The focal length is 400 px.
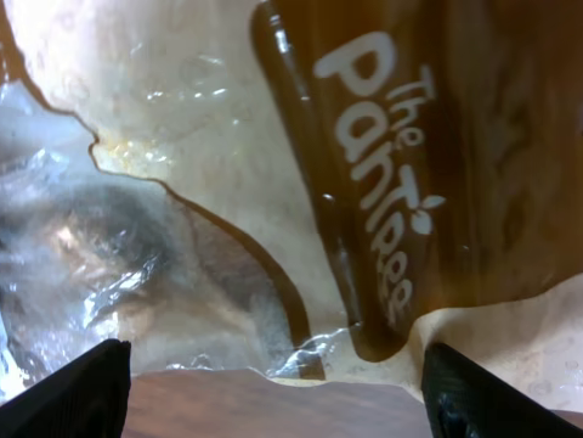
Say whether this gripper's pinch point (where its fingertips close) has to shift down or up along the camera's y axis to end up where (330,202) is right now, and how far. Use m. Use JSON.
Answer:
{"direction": "up", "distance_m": 0.038}

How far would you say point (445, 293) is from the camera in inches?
3.86

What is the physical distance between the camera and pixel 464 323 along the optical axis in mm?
99

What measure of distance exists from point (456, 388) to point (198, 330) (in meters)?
0.073

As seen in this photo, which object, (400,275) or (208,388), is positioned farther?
(208,388)

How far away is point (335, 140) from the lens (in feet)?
0.284

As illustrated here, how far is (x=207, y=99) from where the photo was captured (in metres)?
0.091

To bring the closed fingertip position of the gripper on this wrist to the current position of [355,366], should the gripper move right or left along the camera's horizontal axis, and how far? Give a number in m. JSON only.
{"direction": "right", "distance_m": 0.021}

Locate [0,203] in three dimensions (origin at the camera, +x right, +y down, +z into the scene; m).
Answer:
(-0.083, -0.004, 0.109)

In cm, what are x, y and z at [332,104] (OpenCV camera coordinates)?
(0.9, -2.4, 8.3)

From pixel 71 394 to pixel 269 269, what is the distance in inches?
2.04

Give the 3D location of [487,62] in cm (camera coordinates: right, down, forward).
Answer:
(3.7, -3.0, 7.5)

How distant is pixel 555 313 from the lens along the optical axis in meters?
0.093

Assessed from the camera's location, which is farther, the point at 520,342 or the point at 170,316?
the point at 170,316

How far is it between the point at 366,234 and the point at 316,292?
22 millimetres

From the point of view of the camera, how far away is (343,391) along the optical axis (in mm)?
126

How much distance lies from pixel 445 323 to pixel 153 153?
86mm

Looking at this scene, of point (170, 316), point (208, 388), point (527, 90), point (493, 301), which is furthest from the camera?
point (208, 388)

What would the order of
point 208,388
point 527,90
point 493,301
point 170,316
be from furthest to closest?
point 208,388 → point 170,316 → point 493,301 → point 527,90

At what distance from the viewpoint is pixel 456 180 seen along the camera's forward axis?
0.086m

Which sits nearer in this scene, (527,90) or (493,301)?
(527,90)

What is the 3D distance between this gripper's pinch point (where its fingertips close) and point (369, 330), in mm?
27

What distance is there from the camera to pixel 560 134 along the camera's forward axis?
0.255ft

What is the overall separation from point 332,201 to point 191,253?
4.1 centimetres

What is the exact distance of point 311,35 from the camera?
78mm

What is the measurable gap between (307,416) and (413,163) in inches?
3.84

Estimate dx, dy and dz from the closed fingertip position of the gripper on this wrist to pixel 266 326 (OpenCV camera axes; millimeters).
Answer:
(-4, -4, 18)
